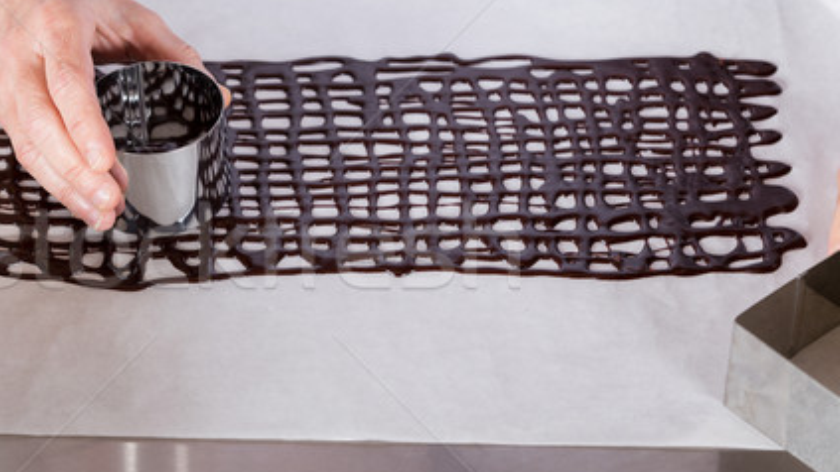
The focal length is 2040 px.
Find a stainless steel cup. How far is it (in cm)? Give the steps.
Pixel: (167, 143)
Edges: (149, 62), (187, 227)
Span in the image = √((187 - 149)² + (227 - 62)²) = 169 px
True span ≈ 9.0 cm
Depth = focal length · true span / span in the image = 2040 · 9.0 / 169 = 108.6 cm
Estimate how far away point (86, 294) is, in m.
1.07
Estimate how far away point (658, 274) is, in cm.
107.3
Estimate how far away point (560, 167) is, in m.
1.13
